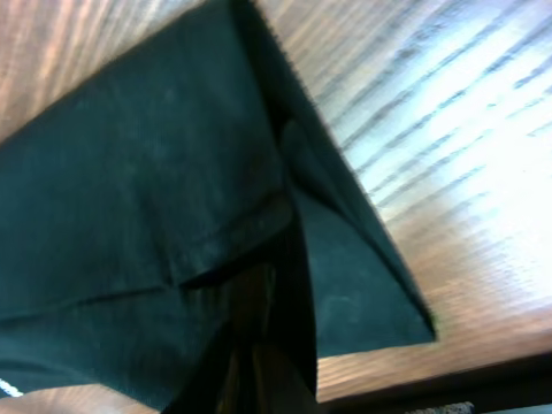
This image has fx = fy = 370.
What distance is the point at 248,66 from the camera at?
[a] 7 in
[b] 3 in
[c] 5 in
[c]
Not the pixel distance, the real one: how far is the point at 183,121 from the point at 385,56?
[a] 4 in
[b] 3 in
[b]
Need depth of the point at 393,342 from the camera.
[a] 5 in
[b] 9 in
[c] 3 in
[d] 15 in
[b]
In this picture, how far from the camera is the point at 508,208?
[a] 6 in
[b] 11 in
[c] 20 in
[a]
